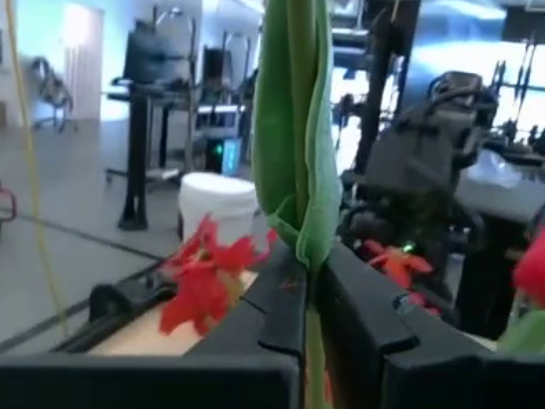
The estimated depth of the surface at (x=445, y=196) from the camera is 39 cm.
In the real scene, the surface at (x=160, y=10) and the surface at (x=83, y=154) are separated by 209 cm, point to point.
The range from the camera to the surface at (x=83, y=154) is 544 cm.
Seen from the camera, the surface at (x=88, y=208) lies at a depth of 386 cm.
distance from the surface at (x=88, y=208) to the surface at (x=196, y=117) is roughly 188 cm
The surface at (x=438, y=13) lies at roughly 112 cm from the camera.
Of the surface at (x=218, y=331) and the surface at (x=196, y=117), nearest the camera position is the surface at (x=218, y=331).
